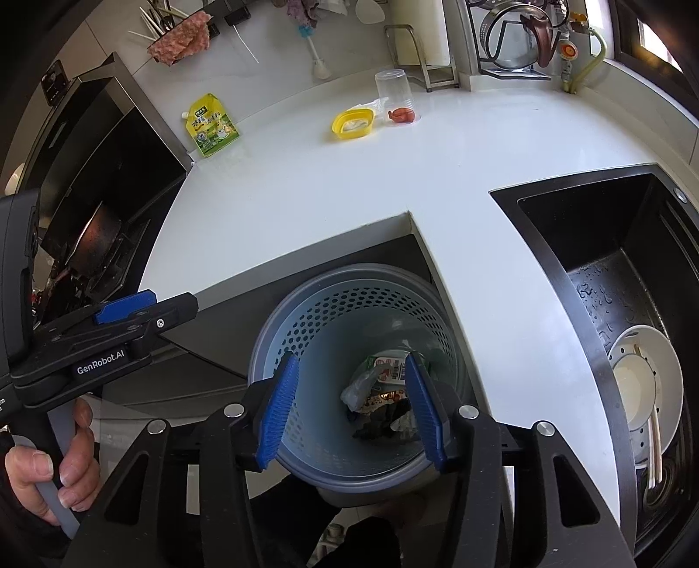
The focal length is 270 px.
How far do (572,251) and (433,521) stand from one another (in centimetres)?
90.4

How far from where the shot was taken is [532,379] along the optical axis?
6.21 inches

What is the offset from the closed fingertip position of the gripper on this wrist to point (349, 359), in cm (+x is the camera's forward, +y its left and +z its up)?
(38.6, 0.5, -8.3)

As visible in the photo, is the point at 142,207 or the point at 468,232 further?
the point at 142,207

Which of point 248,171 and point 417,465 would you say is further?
point 248,171

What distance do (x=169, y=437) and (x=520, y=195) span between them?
34.1 cm

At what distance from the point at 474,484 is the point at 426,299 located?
259mm

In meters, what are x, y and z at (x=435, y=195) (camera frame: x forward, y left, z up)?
(0.273, -0.093, 0.113)

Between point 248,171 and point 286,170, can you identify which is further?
point 248,171

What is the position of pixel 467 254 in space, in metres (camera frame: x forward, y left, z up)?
(0.226, -0.105, 0.039)

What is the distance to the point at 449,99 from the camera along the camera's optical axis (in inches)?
15.63

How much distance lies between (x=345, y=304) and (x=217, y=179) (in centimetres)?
41.0

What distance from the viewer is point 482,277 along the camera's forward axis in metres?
0.211

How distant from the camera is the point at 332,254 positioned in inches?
12.24

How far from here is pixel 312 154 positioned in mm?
404

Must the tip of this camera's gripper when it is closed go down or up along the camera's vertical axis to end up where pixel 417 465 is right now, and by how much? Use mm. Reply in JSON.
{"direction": "down", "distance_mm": 120}

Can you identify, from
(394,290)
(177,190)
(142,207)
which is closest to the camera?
(394,290)

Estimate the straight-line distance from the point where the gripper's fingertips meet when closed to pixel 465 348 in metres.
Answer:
0.108

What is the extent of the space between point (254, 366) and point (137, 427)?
5.691 ft

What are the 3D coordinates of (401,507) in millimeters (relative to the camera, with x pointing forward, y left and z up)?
(676, -164, -691)

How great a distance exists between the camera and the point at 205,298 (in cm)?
33.3

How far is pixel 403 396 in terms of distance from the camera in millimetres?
458

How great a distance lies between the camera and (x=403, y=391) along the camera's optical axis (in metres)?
0.464

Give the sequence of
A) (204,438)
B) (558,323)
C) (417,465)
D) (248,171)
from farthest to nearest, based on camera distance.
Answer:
1. (248,171)
2. (417,465)
3. (558,323)
4. (204,438)

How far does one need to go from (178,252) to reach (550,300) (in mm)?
525

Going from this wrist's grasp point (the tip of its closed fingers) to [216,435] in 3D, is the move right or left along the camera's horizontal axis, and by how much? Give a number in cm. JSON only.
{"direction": "left", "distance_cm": 4.0}

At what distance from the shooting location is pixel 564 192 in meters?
0.229
